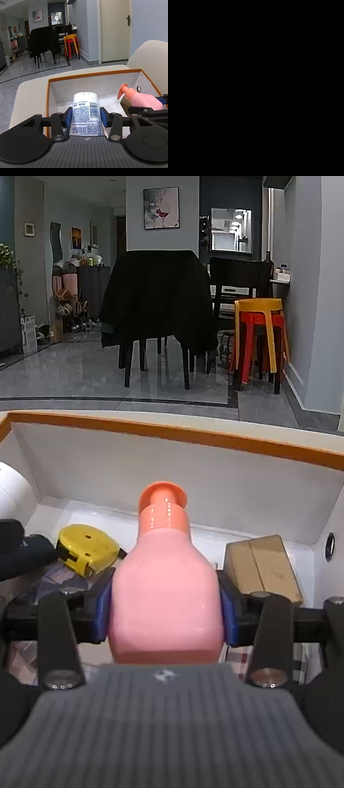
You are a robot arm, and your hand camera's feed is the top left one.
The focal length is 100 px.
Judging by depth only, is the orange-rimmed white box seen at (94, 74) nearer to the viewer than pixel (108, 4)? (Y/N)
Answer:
Y
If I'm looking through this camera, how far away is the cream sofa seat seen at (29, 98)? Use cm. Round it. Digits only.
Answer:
34
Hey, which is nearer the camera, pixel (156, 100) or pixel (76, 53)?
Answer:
pixel (156, 100)
